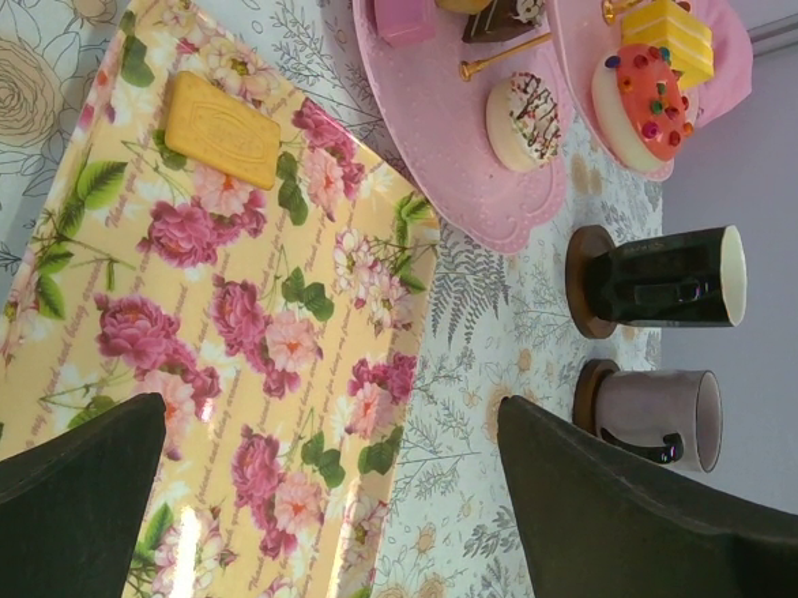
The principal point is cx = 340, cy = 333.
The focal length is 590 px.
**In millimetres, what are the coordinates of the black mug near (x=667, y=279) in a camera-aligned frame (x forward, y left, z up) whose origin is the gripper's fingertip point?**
(322, -267, 62)

